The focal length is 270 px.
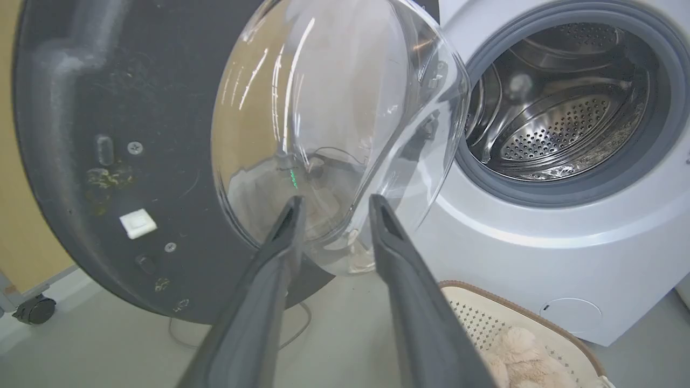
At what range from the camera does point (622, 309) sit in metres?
0.50

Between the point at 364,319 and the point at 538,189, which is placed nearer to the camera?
the point at 538,189

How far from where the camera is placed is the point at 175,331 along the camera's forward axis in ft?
1.91

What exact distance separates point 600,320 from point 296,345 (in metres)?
0.66

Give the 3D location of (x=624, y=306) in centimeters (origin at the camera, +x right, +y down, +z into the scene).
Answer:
(57.1, 24.1, 49.4)

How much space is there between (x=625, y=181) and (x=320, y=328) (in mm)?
655

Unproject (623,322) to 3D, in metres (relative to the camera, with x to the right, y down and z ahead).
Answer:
(0.591, 0.283, 0.510)

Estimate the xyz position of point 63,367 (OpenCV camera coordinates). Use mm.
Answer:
(-548, 355, 477)

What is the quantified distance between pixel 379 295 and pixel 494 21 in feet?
2.07

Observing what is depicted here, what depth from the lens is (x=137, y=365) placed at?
1.651ft

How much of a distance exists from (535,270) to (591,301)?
132 millimetres

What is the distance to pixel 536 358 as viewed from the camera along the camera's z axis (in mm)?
431

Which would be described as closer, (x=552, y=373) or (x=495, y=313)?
(x=552, y=373)

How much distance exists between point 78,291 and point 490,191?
982 mm

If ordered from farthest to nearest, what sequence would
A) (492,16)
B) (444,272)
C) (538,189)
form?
(444,272), (538,189), (492,16)

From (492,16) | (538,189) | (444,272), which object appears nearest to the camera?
(492,16)

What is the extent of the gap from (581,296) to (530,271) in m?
0.12

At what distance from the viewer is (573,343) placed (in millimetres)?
438

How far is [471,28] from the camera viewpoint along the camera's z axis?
0.41 metres

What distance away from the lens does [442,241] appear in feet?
1.94

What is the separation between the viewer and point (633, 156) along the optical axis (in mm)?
403

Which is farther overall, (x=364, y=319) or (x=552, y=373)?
(x=364, y=319)

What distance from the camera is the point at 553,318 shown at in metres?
0.57
